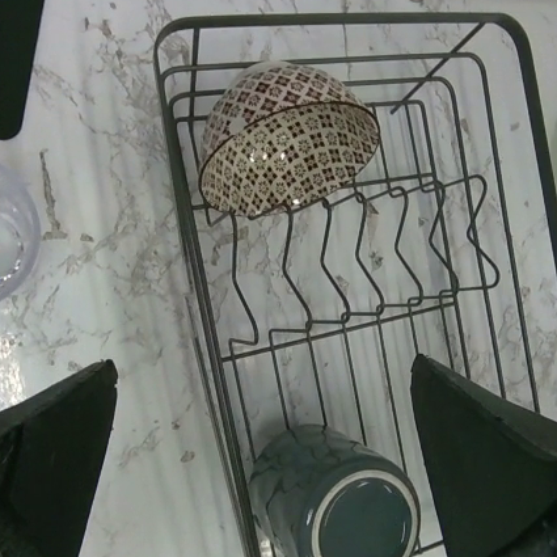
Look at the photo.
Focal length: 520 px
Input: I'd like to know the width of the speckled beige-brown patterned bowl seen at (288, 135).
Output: Best guess: 10.0 cm.
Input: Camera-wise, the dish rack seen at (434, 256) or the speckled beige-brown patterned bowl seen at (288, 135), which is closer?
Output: Going with the speckled beige-brown patterned bowl.
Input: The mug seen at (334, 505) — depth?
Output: The camera is 29.2 cm from the mug seen at (334, 505).
